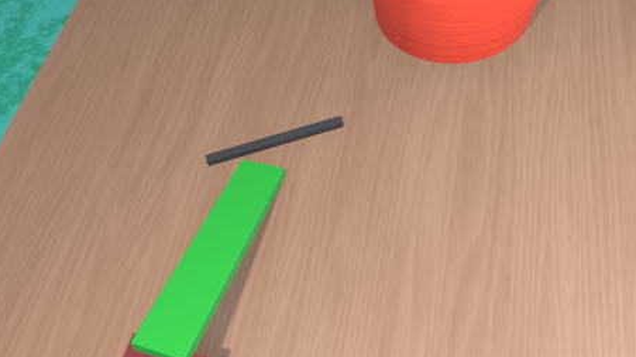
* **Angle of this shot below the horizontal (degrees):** 60
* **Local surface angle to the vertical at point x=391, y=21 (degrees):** 5
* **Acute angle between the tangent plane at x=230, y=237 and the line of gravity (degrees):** 73
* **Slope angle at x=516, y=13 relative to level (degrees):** 86
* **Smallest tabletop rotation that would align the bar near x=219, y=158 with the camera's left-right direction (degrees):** 15
